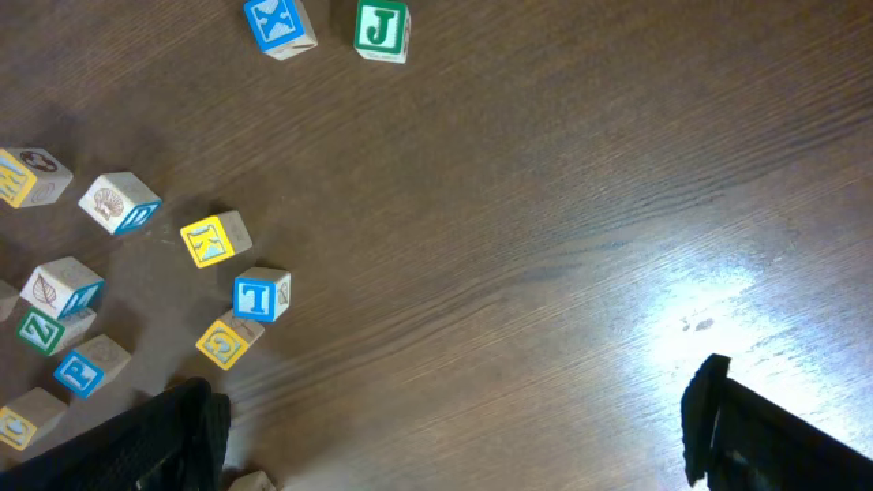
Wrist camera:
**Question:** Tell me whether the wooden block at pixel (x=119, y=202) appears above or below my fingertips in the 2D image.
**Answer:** above

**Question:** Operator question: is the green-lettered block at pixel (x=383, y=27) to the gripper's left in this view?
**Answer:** yes

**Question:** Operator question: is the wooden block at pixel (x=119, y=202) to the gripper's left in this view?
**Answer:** yes

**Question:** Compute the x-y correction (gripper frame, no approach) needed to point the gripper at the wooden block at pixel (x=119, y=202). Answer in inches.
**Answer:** 8.6 in left, 1.1 in down

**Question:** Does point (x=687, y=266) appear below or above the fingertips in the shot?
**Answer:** above

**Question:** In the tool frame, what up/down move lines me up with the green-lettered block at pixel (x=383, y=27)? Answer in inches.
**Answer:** 3.1 in up

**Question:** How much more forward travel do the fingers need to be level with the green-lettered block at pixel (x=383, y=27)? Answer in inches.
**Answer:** 9.2 in

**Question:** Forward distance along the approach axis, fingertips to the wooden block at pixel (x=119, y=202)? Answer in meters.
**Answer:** 0.215 m

